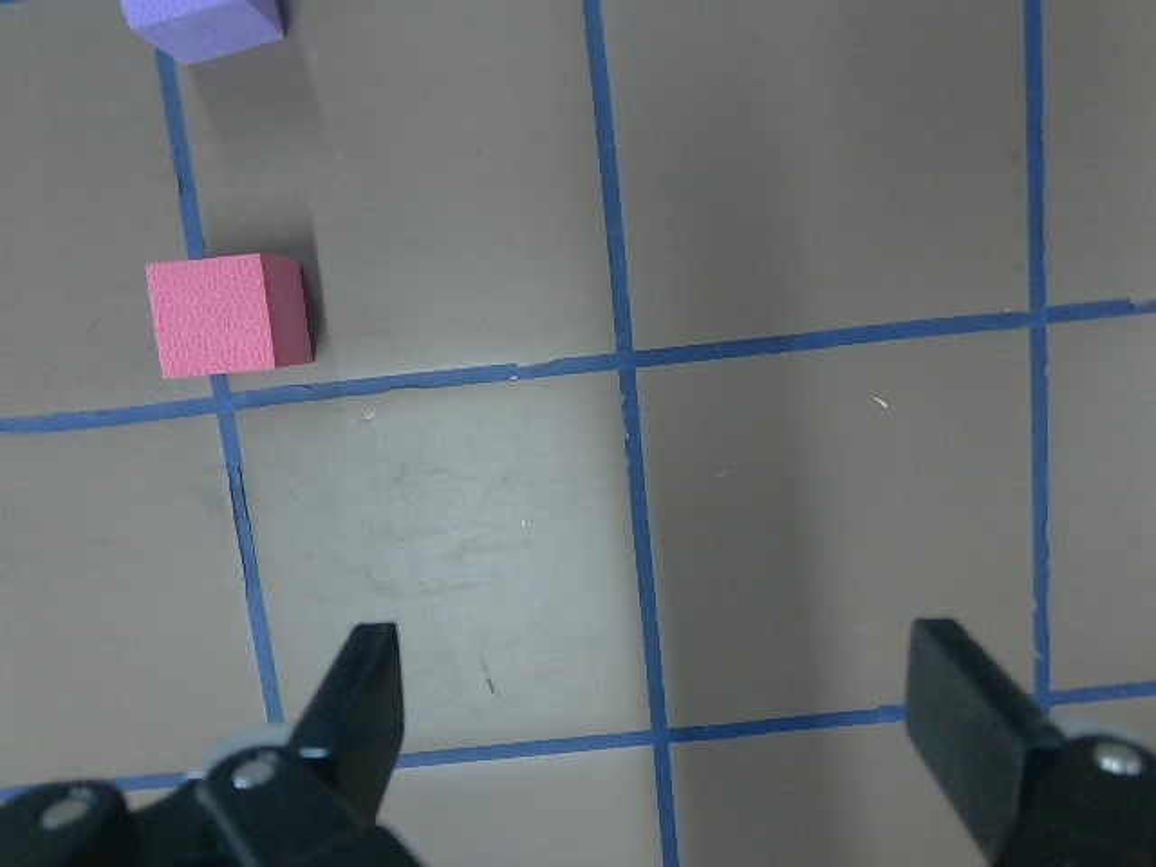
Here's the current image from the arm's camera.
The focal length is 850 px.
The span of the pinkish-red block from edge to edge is 79 millimetres.
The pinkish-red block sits 432 millimetres from the camera.
